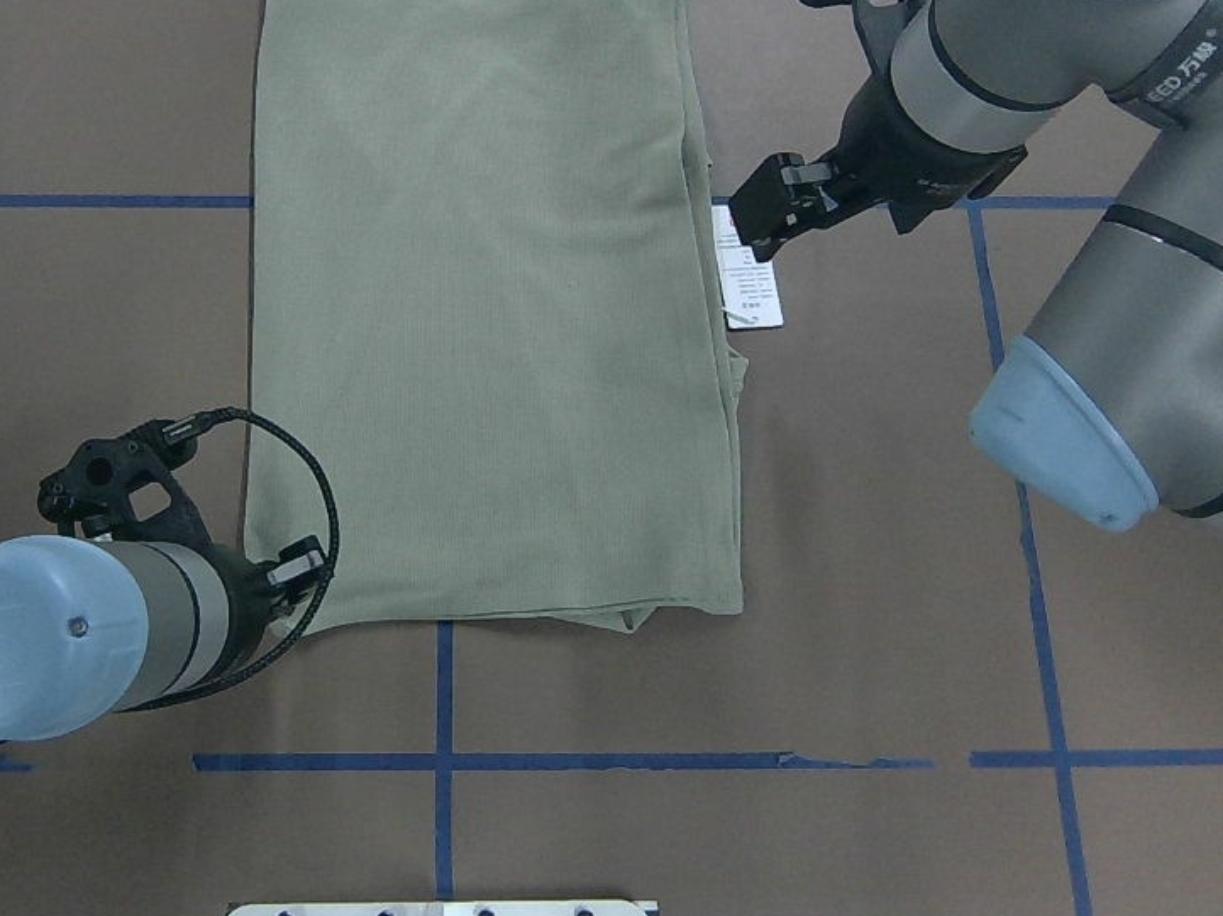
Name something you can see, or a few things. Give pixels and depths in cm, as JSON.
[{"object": "green long-sleeve shirt", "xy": [495, 380], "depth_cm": 85.0}]
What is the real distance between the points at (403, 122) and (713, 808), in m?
0.540
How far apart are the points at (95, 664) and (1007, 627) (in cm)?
60.9
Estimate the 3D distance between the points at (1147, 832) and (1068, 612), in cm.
14.0
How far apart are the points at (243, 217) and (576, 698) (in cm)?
42.4
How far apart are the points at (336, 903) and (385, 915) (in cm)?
3.4
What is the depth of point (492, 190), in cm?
90.0
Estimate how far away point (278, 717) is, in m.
0.766
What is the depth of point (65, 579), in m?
0.449
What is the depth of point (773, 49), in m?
0.952
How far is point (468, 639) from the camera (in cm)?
78.7
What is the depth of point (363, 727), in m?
0.766
